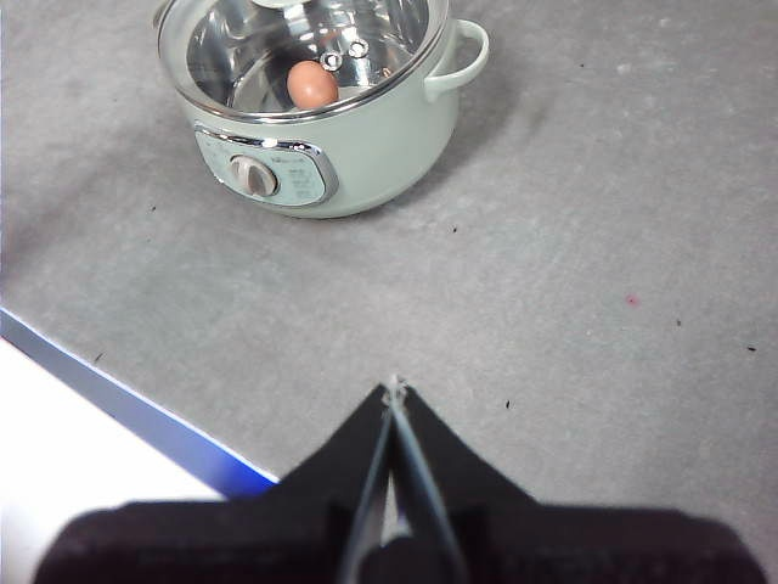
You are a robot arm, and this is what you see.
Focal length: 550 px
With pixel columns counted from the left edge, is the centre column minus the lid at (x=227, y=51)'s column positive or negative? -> Positive
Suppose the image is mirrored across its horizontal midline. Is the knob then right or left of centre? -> Left
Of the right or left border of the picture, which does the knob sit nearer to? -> Left
